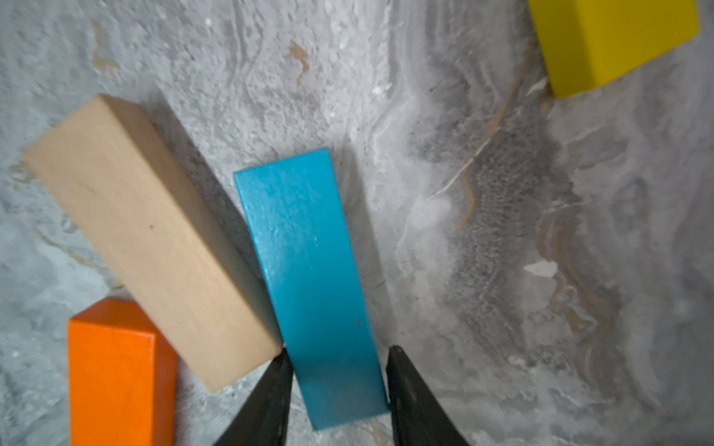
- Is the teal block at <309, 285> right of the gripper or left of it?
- Left.
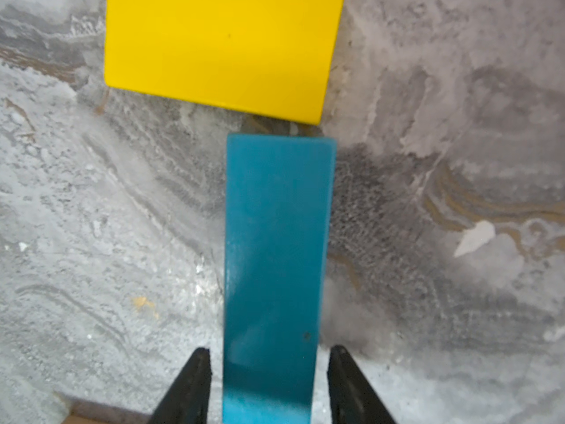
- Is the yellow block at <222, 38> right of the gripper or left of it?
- Left.
